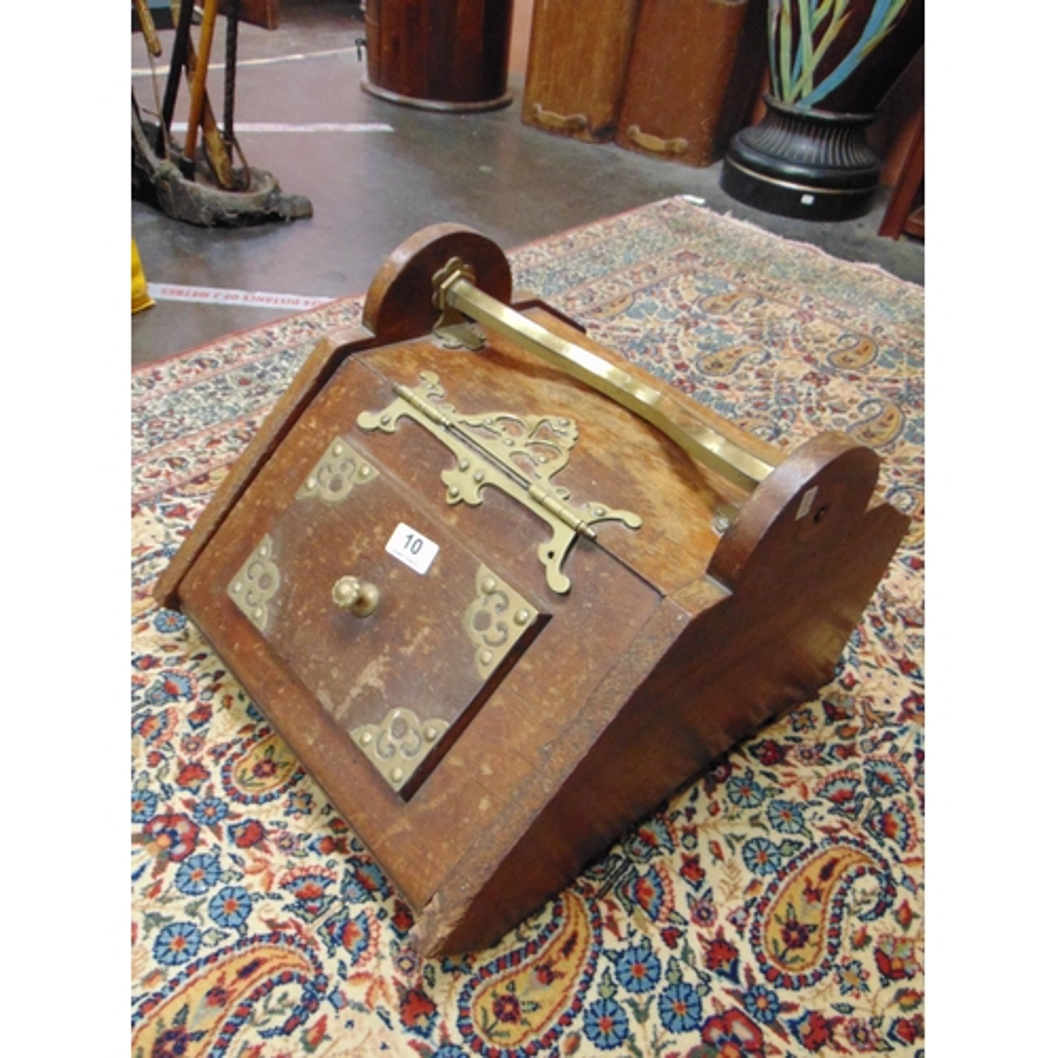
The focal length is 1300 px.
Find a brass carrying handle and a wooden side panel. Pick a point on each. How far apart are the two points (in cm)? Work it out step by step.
Brass carrying handle: pixel (595, 377), depth ≈ 93.1 cm
Wooden side panel: pixel (692, 686), depth ≈ 83.8 cm
Difference in the image plane ≈ 21.8 cm
Depth difference = 93.1 - 83.8 = 9.3 cm
Total distance = √(difference in the image plane² + depth difference²) = √(21.8² + 9.3²) = 23.7 cm
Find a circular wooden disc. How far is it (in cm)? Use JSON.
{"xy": [417, 271], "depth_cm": 95.9}
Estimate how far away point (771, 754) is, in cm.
103.3
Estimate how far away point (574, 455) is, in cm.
89.1
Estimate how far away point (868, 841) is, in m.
0.980
